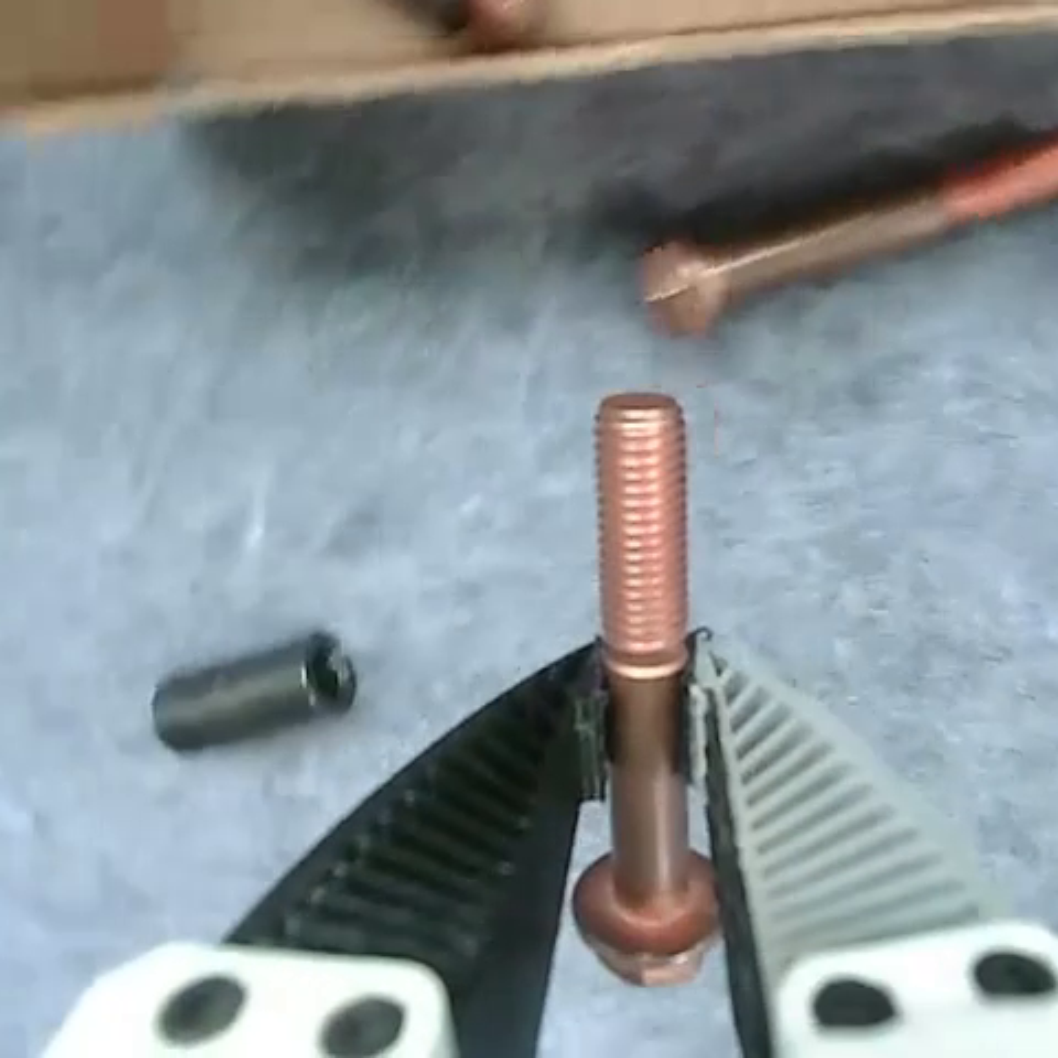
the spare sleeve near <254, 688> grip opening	1.6cm
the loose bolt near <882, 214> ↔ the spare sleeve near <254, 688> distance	14.2cm
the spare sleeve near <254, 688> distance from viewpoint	19.0cm
